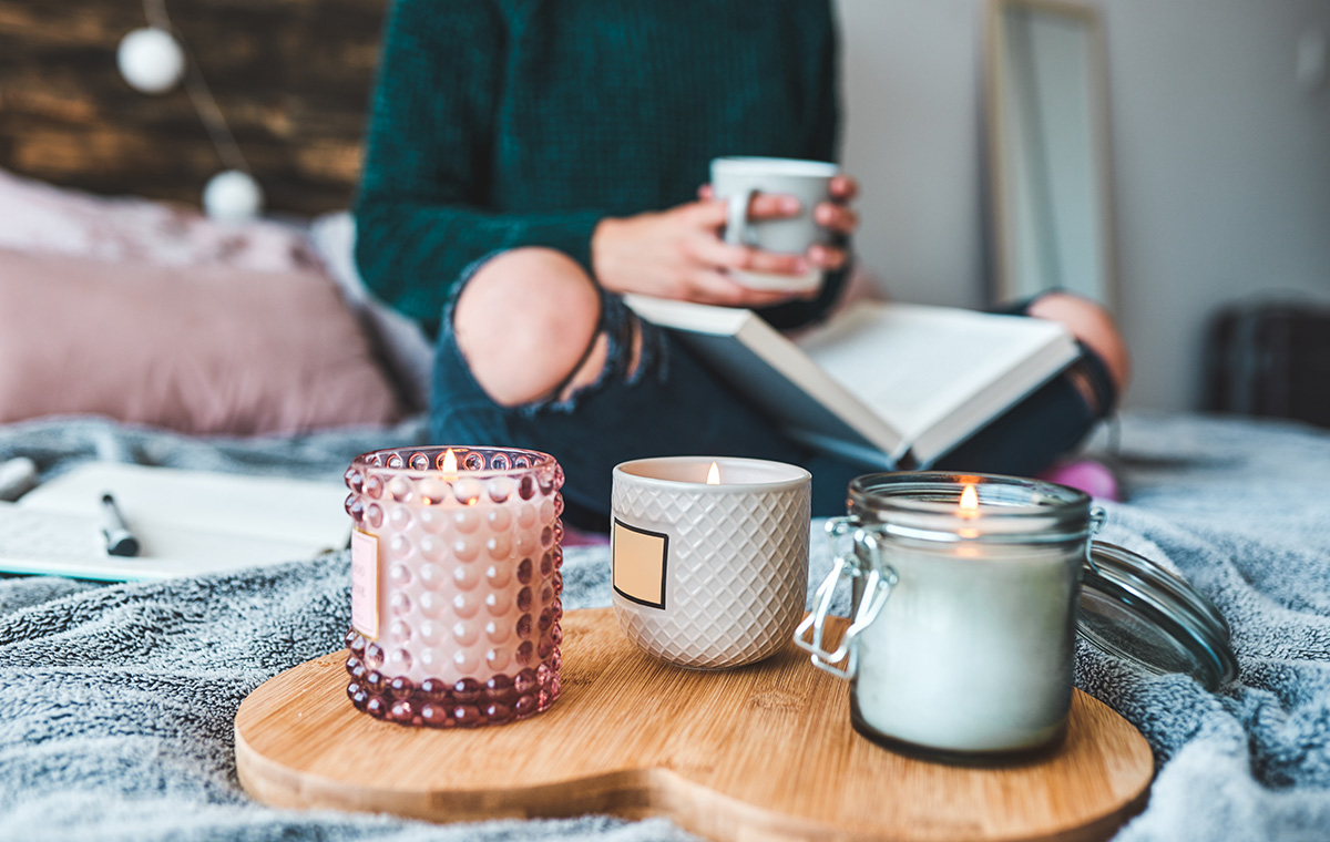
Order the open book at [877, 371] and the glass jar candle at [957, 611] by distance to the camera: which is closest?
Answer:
Pretty sure it's the glass jar candle.
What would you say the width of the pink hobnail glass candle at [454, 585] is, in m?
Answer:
Around 0.078 m, I'd say.
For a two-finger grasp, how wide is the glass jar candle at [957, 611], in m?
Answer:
0.089 m
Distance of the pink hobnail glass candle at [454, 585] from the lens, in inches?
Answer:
20.5 in, roughly.
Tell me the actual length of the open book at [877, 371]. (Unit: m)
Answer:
Approximately 0.309 m.
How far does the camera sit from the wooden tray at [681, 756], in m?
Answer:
Close to 0.504 m.
